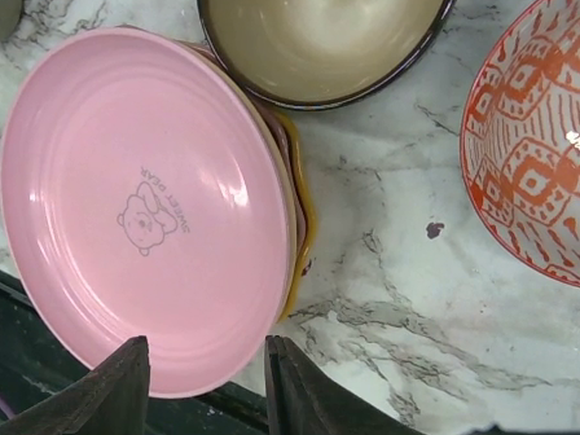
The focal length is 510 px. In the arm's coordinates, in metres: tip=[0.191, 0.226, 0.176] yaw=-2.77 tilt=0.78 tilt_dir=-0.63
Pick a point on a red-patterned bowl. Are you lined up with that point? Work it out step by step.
Red-patterned bowl: at (552, 115)
Where the gripper would land, going straight down: (355, 254)
Offset right in the picture ≈ 0.088 m
Offset up in the picture ≈ 0.070 m
Picture right, in the arm's axes = (cos(yaw), sin(yaw)) = (cos(-2.77), sin(-2.77)) = (-0.932, -0.363)
Picture up, in the arm's axes = (-sin(yaw), cos(yaw)) = (0.363, -0.932)
Move = offset right × picture right + offset up × picture up = 0.088 × (-0.932, -0.363) + 0.070 × (0.363, -0.932) = (-0.057, -0.097) m
Target = tip + move = (0.191, 0.226) + (-0.057, -0.097) = (0.134, 0.129) m
Length of the move = √((-0.057)² + (-0.097)²) = 0.113 m
Lined up (within 0.02 m)? 0.113 ≥ 0.02, so no
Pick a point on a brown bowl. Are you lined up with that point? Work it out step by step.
Brown bowl: at (310, 38)
Where the gripper would land, going straight down: (355, 254)
Offset right in the picture ≈ -0.022 m
Offset up in the picture ≈ 0.114 m
Picture right, in the arm's axes = (cos(yaw), sin(yaw)) = (cos(-2.77), sin(-2.77)) = (-0.932, -0.363)
Picture up, in the arm's axes = (-sin(yaw), cos(yaw)) = (0.363, -0.932)
Move = offset right × picture right + offset up × picture up = -0.022 × (-0.932, -0.363) + 0.114 × (0.363, -0.932) = (0.062, -0.098) m
Target = tip + move = (0.191, 0.226) + (0.062, -0.098) = (0.253, 0.128) m
Length of the move = √(0.062² + (-0.098)²) = 0.116 m
Lined up (within 0.02 m)? 0.116 ≥ 0.02, so no
